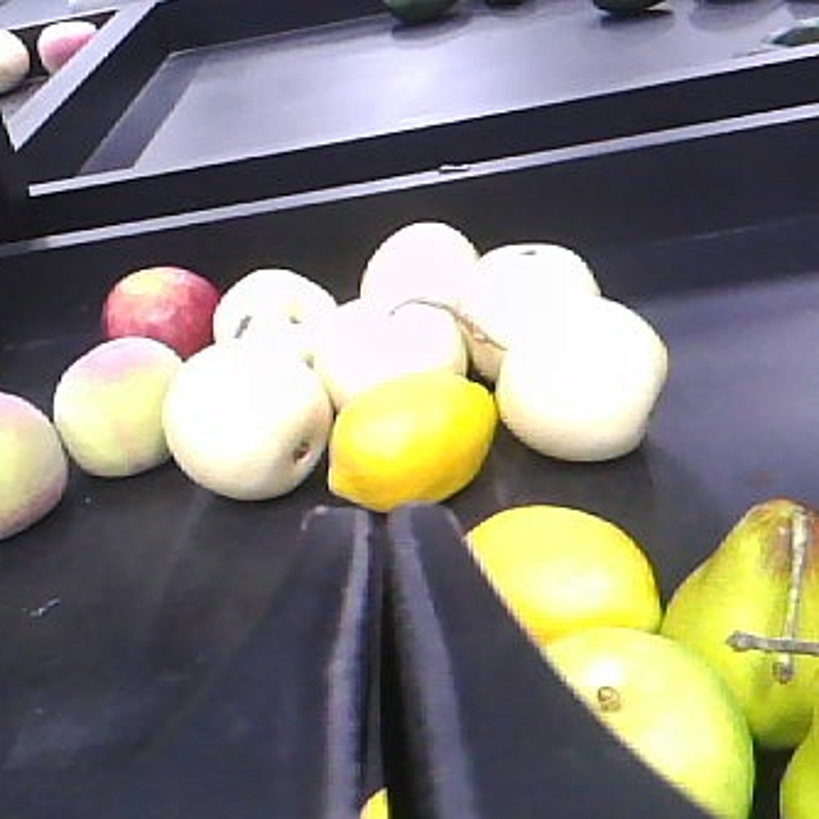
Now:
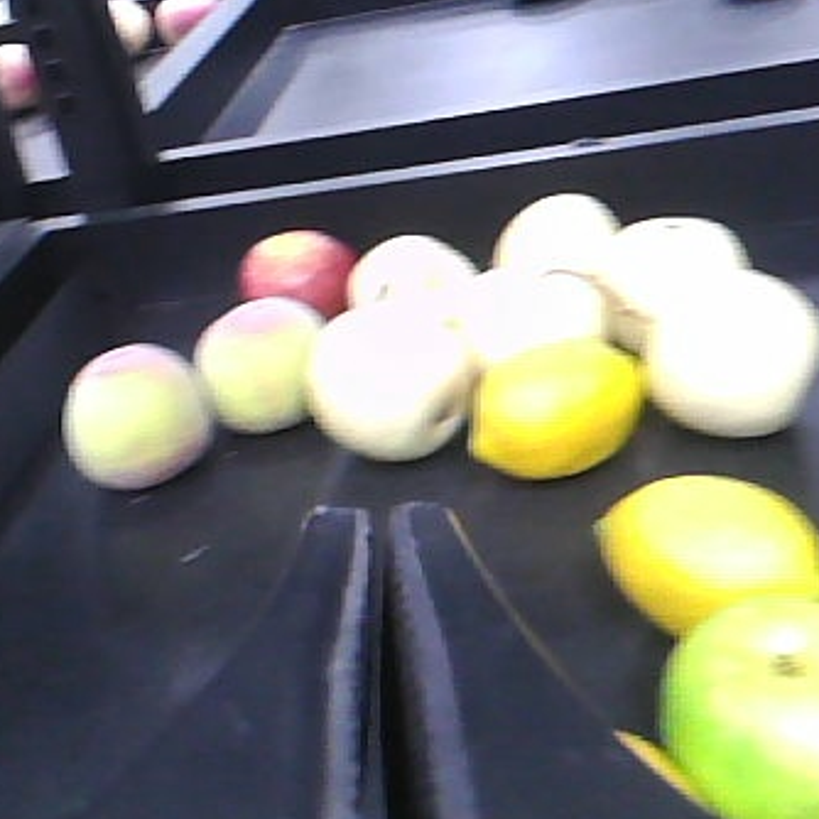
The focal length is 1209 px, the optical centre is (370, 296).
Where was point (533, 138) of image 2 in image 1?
[400, 165]
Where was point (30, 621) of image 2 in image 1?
out of view
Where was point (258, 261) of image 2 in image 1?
[121, 298]
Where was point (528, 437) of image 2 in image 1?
[381, 471]
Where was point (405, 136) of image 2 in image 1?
[276, 165]
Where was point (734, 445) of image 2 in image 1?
[585, 468]
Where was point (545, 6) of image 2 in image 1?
[425, 29]
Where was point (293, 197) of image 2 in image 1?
[157, 231]
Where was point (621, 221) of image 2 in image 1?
[480, 249]
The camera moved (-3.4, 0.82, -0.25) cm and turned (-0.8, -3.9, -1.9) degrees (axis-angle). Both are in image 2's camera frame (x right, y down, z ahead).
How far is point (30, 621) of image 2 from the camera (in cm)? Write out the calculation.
In image 1: out of view, so can't triangulate
Depth ≈ 58.5 cm
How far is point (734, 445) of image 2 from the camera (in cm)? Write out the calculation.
In image 1: (585, 468)
Lens distortion: small
With the camera's turn undone = (585, 468) rotated by (0.8, 3.9, 1.9) degrees = (665, 462)
Shift in x = 665 − 734 = -69 px
Pixels from centre = 665 − 370 = 295 px
Depth = (focal length × move right − pixels from centre × move ahead) ÷ shift = (1209 × (-3.4) − 295 × (-0.25)) ÷ (-69) = (-4110.6 − (-73.75)) ÷ (-69) = -4036.85 ÷ (-69) = 58.5 cm
